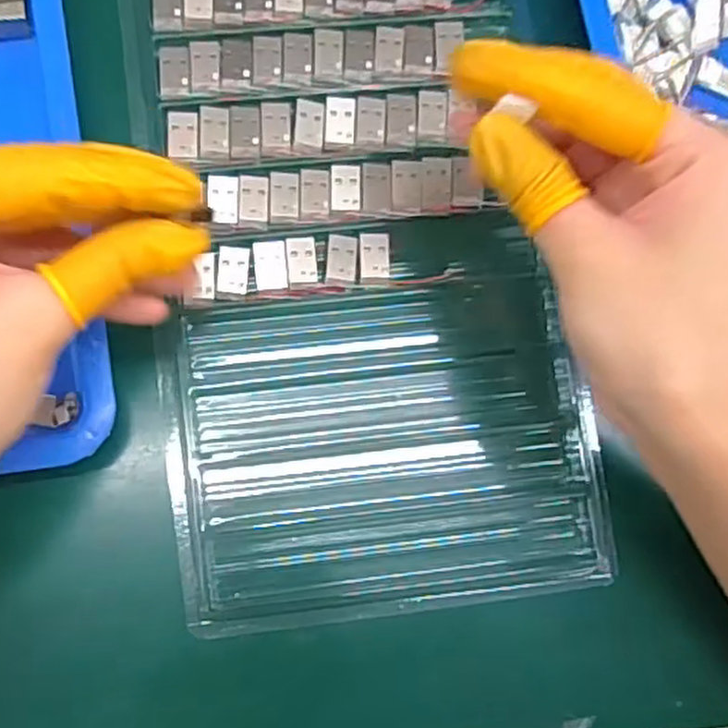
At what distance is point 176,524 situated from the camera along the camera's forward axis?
267mm

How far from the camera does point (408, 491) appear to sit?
29.4cm

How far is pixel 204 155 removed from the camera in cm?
29.2

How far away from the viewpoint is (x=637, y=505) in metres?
0.300

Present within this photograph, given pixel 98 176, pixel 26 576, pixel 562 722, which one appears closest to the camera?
pixel 98 176

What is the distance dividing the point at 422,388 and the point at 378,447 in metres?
0.029

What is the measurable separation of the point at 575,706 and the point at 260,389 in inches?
6.83

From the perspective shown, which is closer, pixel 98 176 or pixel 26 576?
pixel 98 176

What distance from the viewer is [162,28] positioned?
0.300m

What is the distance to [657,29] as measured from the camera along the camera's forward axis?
0.335m

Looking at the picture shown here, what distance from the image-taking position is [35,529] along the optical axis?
0.847ft

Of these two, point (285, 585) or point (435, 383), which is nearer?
point (285, 585)

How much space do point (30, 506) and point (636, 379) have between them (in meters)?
0.212

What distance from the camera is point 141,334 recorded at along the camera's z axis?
27.9 cm

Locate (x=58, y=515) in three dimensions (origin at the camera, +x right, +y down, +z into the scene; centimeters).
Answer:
(-11.6, 5.8, 26.2)

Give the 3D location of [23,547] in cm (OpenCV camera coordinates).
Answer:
(-12.8, 6.9, 25.6)

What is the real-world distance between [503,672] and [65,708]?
16.8 centimetres

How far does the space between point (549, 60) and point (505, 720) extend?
0.229 m

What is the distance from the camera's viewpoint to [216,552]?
263 millimetres

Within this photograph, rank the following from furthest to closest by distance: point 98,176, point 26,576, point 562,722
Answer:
point 562,722, point 26,576, point 98,176

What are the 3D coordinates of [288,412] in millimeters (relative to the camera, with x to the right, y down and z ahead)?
(-31, 20, 288)

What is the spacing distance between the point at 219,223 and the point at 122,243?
0.089 m
